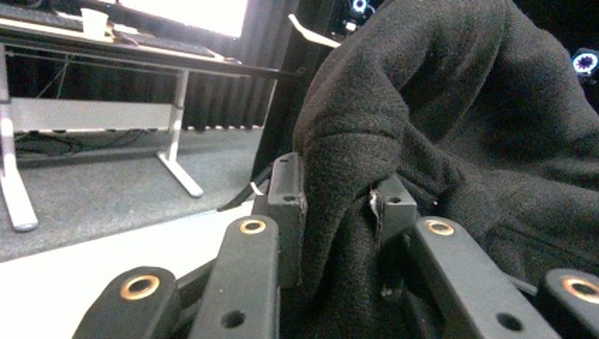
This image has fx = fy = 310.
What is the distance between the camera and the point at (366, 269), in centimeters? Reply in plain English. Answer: The camera is separated from the point at (366, 269) by 8.1 centimeters.
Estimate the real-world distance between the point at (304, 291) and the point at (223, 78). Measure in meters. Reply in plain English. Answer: Measured point to point, the point at (304, 291) and the point at (223, 78) are 2.462 meters apart.
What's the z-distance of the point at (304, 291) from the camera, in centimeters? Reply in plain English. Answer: The estimated depth of the point at (304, 291) from the camera is 8.6 centimeters.
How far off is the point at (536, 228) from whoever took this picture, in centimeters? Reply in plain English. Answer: The depth of the point at (536, 228) is 15.4 centimeters.
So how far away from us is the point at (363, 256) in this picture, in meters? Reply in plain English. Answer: Measured from the camera, the point at (363, 256) is 0.082 meters away.
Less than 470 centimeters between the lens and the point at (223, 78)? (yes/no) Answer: yes
